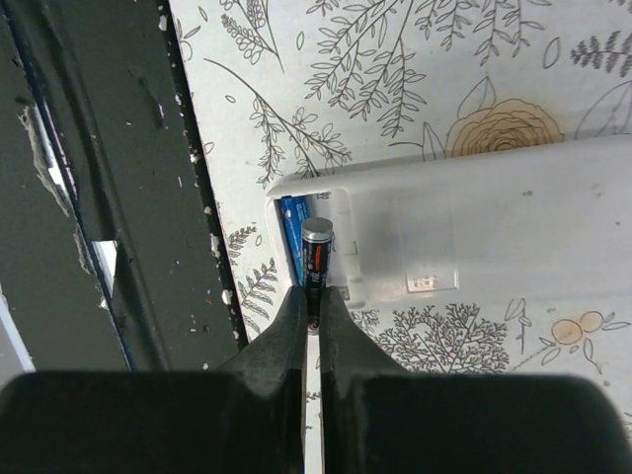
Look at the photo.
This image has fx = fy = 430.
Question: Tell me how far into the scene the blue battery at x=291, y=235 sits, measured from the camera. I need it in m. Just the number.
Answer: 0.168

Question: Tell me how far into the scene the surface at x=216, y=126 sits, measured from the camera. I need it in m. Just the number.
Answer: 0.167

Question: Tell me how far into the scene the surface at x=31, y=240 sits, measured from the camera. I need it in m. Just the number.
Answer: 0.198

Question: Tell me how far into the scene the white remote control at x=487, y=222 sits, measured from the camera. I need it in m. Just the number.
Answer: 0.146

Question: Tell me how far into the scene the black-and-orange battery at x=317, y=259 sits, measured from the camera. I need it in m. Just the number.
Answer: 0.134

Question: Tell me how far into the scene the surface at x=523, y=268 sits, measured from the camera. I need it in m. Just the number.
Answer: 0.149

